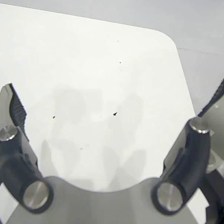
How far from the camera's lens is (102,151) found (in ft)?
0.84

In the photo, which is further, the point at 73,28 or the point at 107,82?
the point at 73,28

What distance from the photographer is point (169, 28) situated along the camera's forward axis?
1.45 m

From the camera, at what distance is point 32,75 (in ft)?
0.95

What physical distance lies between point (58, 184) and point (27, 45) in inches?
12.72

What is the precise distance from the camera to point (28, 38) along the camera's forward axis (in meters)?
0.32

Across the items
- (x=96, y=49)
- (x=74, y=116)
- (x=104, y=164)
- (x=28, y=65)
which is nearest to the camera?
(x=104, y=164)

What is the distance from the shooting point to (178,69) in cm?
35.5

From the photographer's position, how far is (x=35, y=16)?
35.3cm

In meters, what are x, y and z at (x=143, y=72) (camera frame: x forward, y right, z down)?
(0.337, 0.058, -0.076)

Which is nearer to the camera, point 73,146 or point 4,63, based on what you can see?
point 73,146

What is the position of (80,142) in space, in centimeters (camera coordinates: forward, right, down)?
(25.6, -4.5, 4.1)

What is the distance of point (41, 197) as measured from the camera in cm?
6.3

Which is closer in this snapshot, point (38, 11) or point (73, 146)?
point (73, 146)

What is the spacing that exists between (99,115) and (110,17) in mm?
1365

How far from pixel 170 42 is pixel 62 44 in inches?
9.70

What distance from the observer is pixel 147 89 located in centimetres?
31.9

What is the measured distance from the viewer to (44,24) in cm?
34.7

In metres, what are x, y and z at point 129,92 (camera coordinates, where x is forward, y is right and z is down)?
(0.308, 0.027, -0.032)

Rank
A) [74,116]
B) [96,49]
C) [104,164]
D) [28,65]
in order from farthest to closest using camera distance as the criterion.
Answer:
[96,49], [28,65], [74,116], [104,164]

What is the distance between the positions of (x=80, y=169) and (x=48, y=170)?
39 millimetres

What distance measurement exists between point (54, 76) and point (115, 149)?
157mm

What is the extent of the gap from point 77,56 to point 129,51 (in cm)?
10.9
